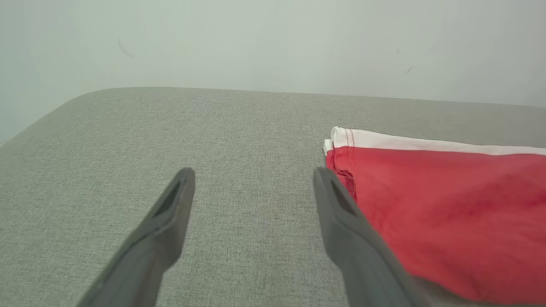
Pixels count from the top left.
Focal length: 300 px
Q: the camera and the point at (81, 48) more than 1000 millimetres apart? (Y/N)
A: N
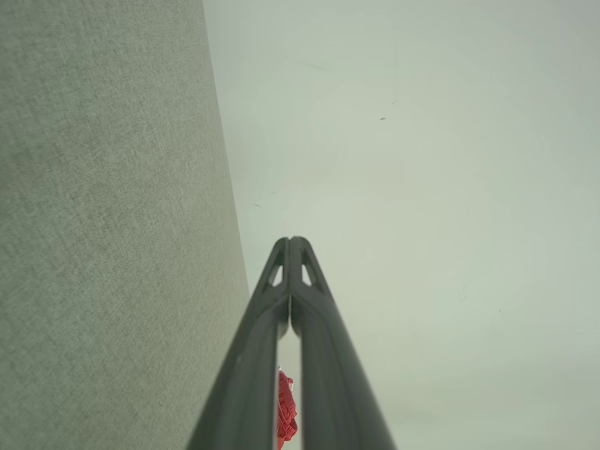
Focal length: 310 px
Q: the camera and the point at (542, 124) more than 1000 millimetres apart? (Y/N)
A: N
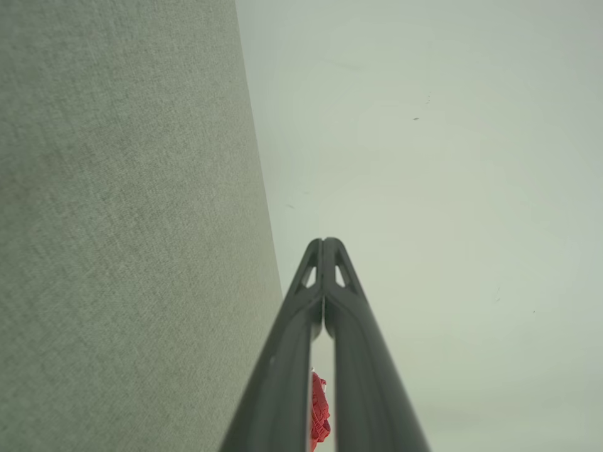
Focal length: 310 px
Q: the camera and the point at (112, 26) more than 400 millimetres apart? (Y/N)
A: N
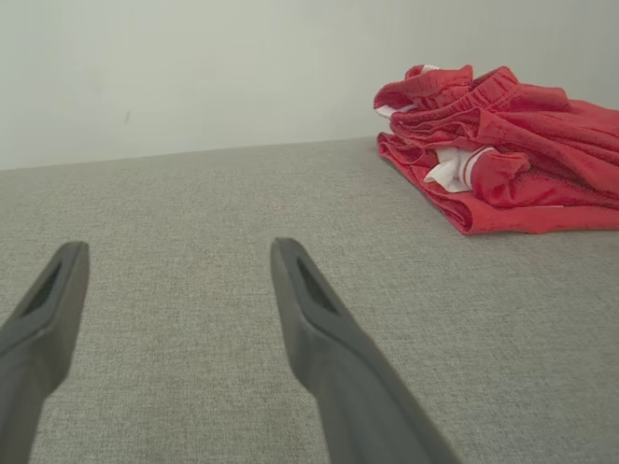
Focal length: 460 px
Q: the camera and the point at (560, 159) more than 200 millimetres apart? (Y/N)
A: Y
